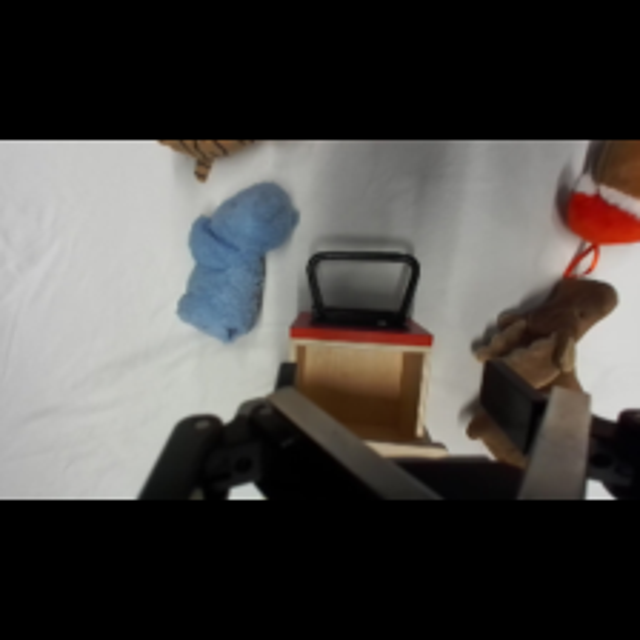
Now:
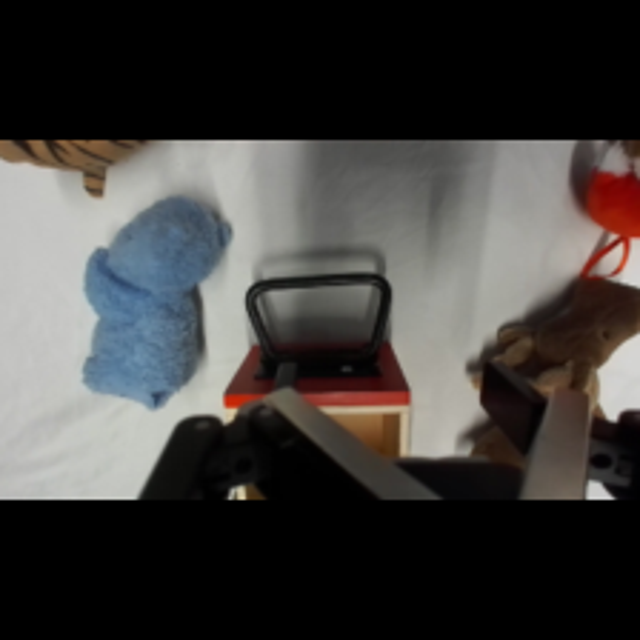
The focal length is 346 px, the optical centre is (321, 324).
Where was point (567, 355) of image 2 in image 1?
[551, 328]
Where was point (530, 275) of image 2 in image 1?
[524, 271]
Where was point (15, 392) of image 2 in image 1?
[93, 337]
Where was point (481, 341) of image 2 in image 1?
[484, 324]
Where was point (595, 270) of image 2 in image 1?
[574, 271]
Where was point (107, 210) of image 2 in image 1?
[207, 192]
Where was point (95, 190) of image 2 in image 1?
[202, 175]
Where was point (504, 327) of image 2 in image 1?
[503, 313]
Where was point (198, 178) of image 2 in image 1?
[281, 174]
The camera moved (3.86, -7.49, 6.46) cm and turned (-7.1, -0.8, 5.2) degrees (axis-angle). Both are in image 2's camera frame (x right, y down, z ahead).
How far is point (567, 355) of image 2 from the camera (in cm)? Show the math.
Same point in image 1: (551, 328)
Lens distortion: small
With the camera's turn undone = (551, 328) rotated by (7.1, 0.8, -5.2) degrees = (558, 263)
Shift in y = 263 - 355 = -92 px
Pixels from centre = 263 - 324 = -61 px
Depth = (focal length × move down - pixels from centre × move ahead) / shift = (346 × (-7.49) - (-61) × 6.46) / (-92) = (-2591.54 - (-394.06)) / (-92) = -2197.48 / (-92) = 23.9 cm
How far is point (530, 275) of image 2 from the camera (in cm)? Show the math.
Same point in image 1: (524, 271)
Lens distortion: small
With the camera's turn undone = (524, 271) rotated by (7.1, 0.8, -5.2) degrees = (529, 206)
Shift in y = 206 - 275 = -69 px
Pixels from centre = 206 - 324 = -118 px
Depth = (focal length × move down - pixels from centre × move ahead) / shift = (346 × (-7.49) - (-118) × 6.46) / (-69) = (-2591.54 - (-762.28)) / (-69) = -1829.26 / (-69) = 26.5 cm
